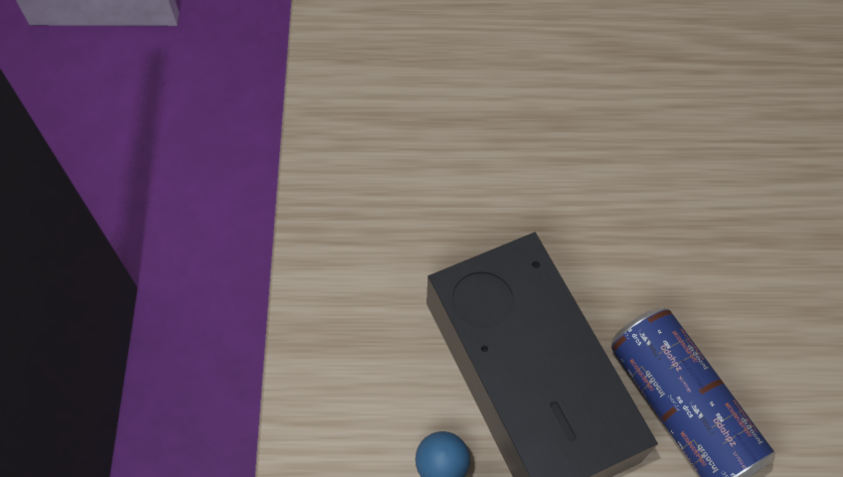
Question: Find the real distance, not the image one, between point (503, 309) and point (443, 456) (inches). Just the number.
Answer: 4.6

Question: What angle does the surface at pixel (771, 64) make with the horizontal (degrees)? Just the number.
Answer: 0

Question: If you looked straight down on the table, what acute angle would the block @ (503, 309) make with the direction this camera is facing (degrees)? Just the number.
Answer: 26

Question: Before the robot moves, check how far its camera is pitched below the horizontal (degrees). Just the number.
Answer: 63

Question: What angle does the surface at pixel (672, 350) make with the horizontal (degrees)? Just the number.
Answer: 1

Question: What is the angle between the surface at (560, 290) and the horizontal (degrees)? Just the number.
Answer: 0

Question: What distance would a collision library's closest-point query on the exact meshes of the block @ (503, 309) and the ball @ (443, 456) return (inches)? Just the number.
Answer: 1.0

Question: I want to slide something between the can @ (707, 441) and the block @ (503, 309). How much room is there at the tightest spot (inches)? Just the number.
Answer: 0.7

